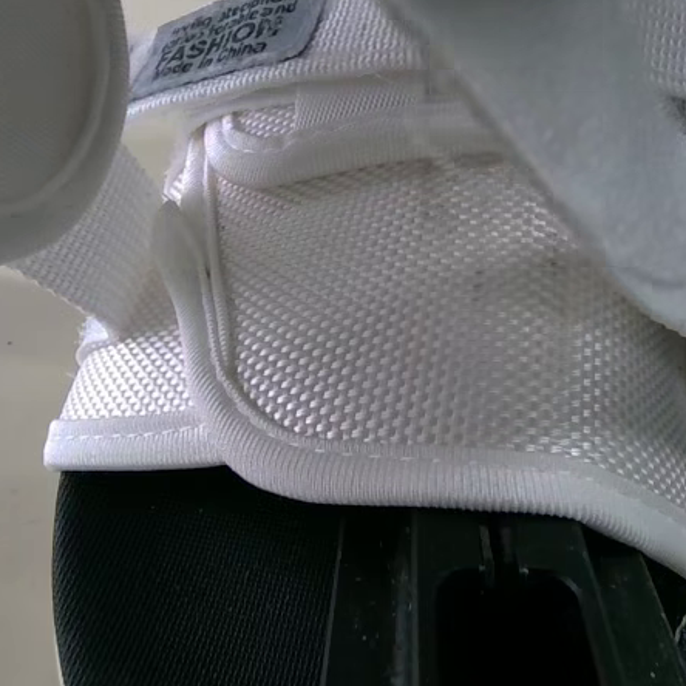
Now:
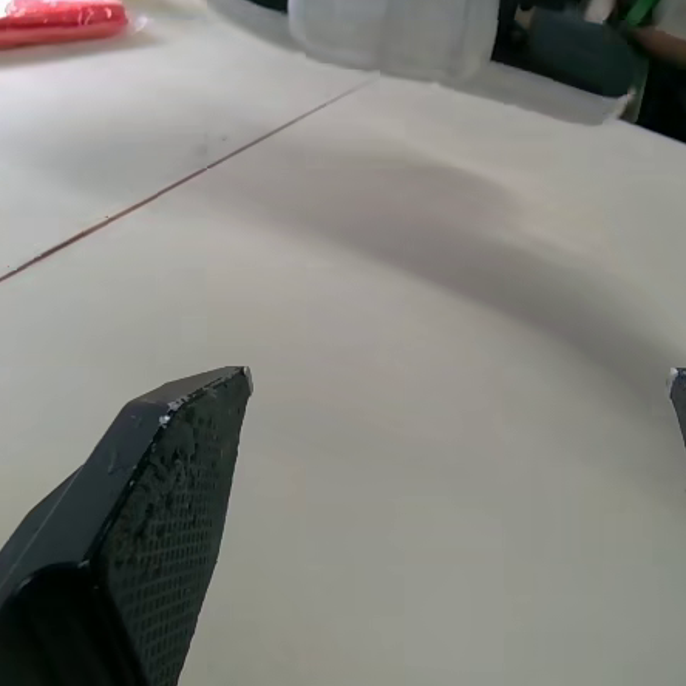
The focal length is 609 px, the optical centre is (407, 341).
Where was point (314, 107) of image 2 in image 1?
out of view
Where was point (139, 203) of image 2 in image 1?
out of view
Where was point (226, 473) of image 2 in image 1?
on the gripper
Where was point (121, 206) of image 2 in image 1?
out of view
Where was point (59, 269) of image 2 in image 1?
out of view
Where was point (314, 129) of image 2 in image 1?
out of view
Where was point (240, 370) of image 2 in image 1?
on the gripper
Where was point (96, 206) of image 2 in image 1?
out of view
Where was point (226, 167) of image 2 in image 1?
out of view
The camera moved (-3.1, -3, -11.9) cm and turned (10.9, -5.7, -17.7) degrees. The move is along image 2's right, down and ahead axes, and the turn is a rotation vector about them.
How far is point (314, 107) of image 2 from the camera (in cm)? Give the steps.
Same point in image 1: out of view, so can't triangulate
Estimated depth ~ 49.3 cm
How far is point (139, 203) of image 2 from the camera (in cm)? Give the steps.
Same point in image 1: out of view, so can't triangulate
Estimated depth ~ 33.9 cm
